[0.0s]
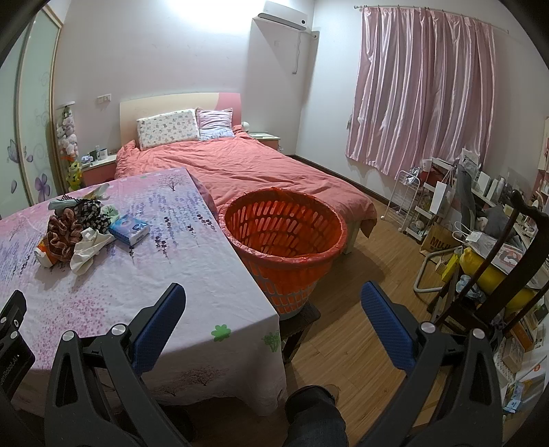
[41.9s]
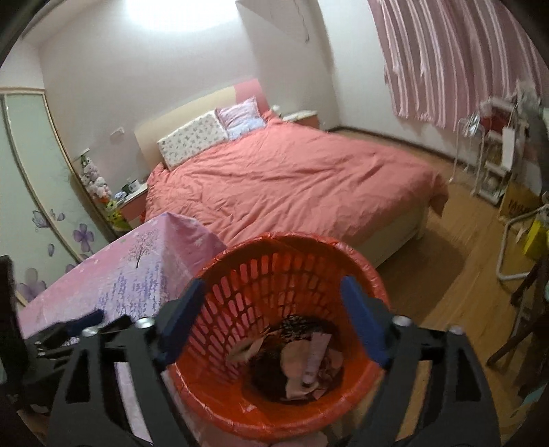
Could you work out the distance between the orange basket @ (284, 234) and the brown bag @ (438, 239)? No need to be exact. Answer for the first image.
about 1.6 m
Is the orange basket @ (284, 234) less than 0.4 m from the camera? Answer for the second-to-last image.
no
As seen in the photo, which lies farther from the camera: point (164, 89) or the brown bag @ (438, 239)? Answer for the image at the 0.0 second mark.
point (164, 89)
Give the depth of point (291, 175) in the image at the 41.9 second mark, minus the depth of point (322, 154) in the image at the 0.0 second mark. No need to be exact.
-2.0 m
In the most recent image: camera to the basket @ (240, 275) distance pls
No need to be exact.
about 0.4 m
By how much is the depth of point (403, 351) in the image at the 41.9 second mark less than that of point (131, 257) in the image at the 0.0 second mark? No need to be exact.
0.2 m
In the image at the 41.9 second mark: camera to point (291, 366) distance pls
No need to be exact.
about 0.3 m
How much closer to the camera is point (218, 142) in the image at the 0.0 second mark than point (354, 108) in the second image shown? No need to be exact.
0.4 m
